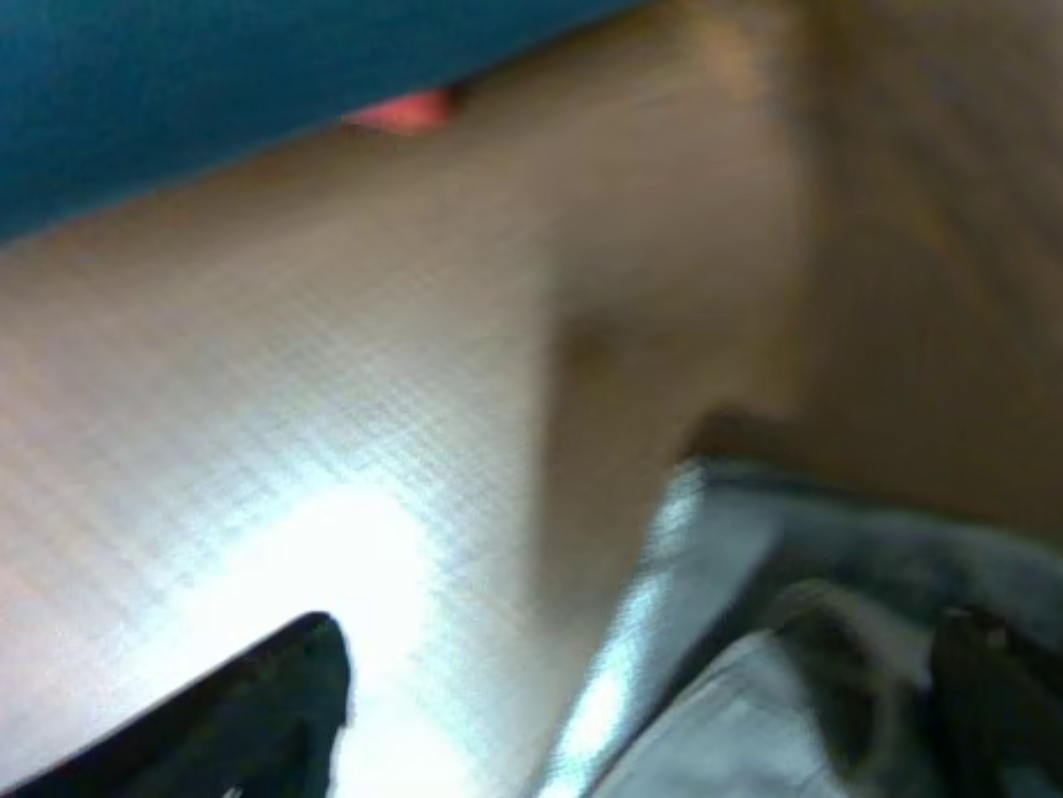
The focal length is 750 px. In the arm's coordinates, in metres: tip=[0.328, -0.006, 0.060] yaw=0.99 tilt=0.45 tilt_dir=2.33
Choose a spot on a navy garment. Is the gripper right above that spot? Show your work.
Navy garment: at (95, 79)
Spot straight below the gripper: (602, 531)
Gap right in the image ~ -0.055 m
Gap up in the image ~ 0.063 m
Image right, in the arm's axes = (cos(yaw), sin(yaw)) = (cos(0.99), sin(0.99)) = (0.549, 0.836)
Image up, in the arm's axes = (-sin(yaw), cos(yaw)) = (-0.836, 0.549)
Move = gap right * image right + gap up * image up = -0.055 * (0.549, 0.836) + 0.063 * (-0.836, 0.549) = (-0.083, -0.011) m
New position = tip + move = (0.328, -0.006) + (-0.083, -0.011) = (0.245, -0.017) m
Distance to move = sqrt((-0.083)**2 + (-0.011)**2) = 0.084 m
Lined up (within 0.02 m)? 0.084 >= 0.02, so no
